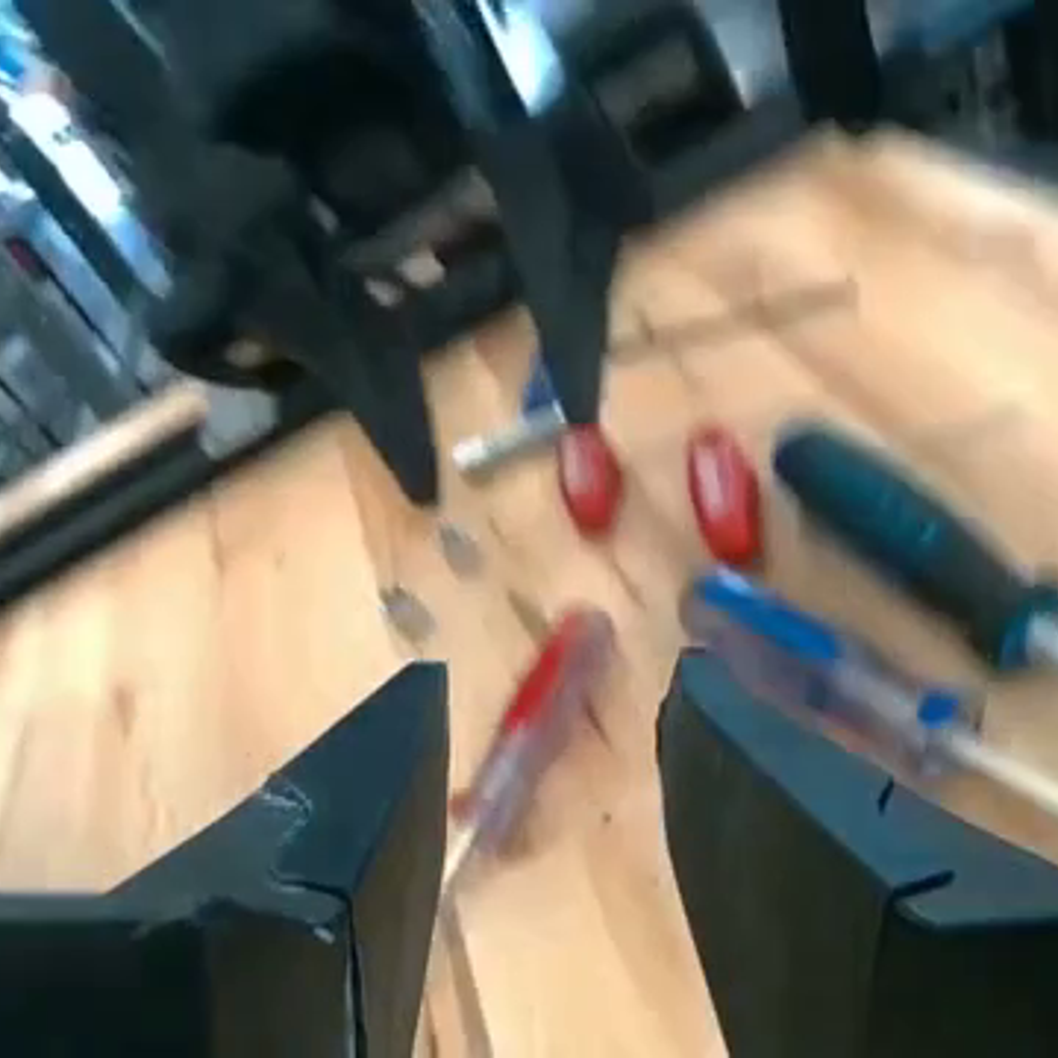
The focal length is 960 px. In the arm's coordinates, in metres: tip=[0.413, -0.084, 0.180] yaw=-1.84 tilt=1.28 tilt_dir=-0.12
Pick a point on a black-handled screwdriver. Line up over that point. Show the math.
Black-handled screwdriver: pixel (1009, 606)
Spot straight below the gripper: below the image
Offset right in the image ~ 0.080 m
Offset up in the image ~ 0.126 m
Image right, in the arm's axes = (cos(yaw), sin(yaw)) = (cos(-1.84), sin(-1.84)) = (-0.266, -0.964)
Image up, in the arm's axes = (-sin(yaw), cos(yaw)) = (0.964, -0.266)
Move = offset right * image right + offset up * image up = 0.080 * (-0.266, -0.964) + 0.126 * (0.964, -0.266) = (0.100, -0.111) m
New position = tip + move = (0.413, -0.084) + (0.100, -0.111) = (0.513, -0.195) m
Length of the move = sqrt(0.100**2 + (-0.111)**2) = 0.149 m
Already lined up (within 0.02 m)? 0.149 >= 0.02, so no
